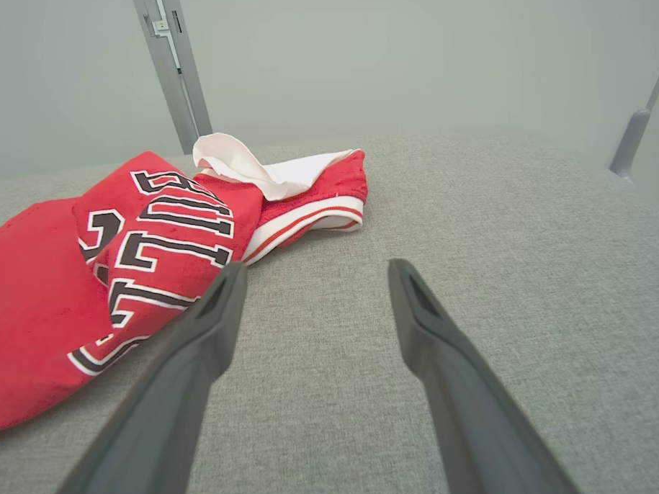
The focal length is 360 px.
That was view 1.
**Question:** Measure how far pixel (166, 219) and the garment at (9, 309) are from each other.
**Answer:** 11.7 centimetres

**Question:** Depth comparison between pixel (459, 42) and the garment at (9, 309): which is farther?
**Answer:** pixel (459, 42)

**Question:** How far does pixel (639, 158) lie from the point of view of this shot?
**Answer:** 86.7 centimetres

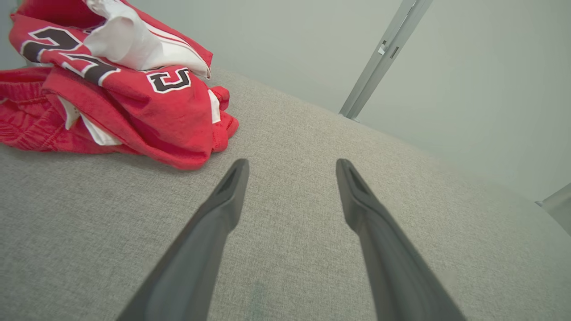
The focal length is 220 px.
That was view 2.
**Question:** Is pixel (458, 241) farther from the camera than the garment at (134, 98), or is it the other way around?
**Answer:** pixel (458, 241)

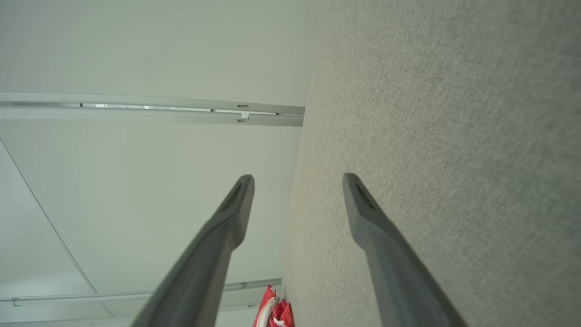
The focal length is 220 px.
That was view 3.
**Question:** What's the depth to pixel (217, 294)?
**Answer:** 6.6 centimetres

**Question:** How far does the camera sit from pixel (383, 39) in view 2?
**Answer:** 62.4 centimetres

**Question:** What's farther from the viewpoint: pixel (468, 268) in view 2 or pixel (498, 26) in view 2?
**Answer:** pixel (498, 26) in view 2

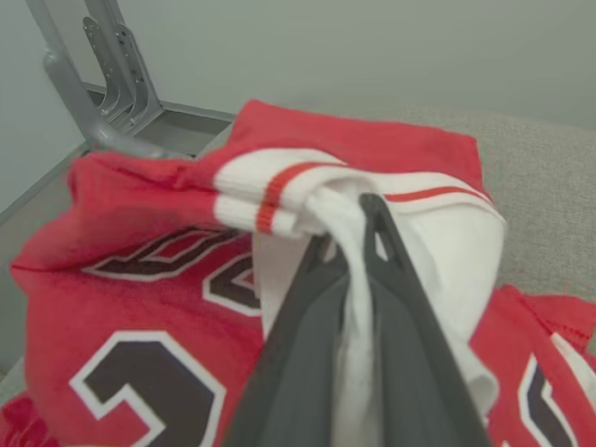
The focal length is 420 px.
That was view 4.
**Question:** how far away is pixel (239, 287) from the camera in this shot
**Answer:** 13.4 centimetres

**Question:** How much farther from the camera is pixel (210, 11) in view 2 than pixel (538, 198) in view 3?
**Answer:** 55.0 centimetres

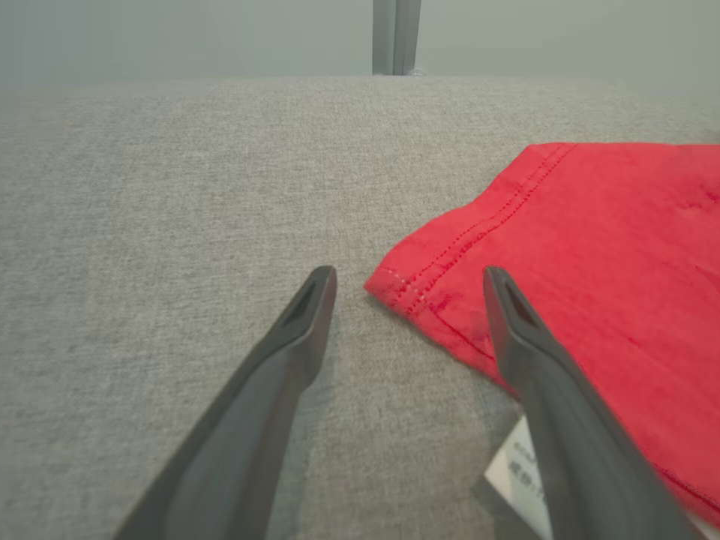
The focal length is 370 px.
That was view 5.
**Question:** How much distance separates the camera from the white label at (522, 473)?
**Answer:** 8.5 centimetres

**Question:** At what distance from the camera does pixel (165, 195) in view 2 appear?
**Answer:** 18.9 centimetres

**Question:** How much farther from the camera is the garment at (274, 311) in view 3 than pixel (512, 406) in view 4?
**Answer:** 43.5 centimetres

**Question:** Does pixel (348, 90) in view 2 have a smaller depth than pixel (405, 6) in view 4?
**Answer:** no

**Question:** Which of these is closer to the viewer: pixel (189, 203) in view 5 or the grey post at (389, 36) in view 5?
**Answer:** pixel (189, 203) in view 5

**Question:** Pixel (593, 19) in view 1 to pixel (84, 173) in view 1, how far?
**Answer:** 91.1 centimetres

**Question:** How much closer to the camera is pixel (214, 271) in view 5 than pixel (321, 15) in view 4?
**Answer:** 47.5 centimetres

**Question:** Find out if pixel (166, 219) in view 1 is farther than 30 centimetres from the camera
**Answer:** no

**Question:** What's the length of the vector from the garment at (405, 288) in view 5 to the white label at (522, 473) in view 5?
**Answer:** 5.8 centimetres

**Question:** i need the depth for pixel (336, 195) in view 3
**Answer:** 26.9 centimetres

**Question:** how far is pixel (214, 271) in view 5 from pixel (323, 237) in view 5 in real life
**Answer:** 4.0 centimetres

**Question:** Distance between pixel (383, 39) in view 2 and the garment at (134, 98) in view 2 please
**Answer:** 68.1 centimetres

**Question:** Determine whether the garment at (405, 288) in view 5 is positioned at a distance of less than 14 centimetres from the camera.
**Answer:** yes

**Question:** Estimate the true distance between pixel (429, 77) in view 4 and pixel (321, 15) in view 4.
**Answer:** 19.0 centimetres

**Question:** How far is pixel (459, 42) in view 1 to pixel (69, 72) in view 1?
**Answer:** 74.3 centimetres

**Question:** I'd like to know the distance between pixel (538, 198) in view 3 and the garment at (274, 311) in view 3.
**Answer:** 58.3 centimetres

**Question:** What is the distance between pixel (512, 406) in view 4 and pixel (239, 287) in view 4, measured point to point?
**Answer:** 8.2 centimetres

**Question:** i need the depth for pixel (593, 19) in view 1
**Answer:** 68.1 centimetres

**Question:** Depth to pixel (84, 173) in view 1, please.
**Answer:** 40.4 centimetres

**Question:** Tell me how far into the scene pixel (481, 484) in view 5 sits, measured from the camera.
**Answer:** 8.9 centimetres

